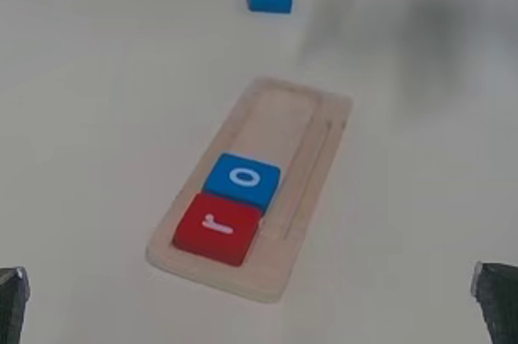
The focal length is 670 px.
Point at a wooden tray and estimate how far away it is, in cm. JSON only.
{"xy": [285, 123], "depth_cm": 34.4}
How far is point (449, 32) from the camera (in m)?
0.457
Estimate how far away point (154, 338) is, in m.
0.238
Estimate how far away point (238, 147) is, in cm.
32.5
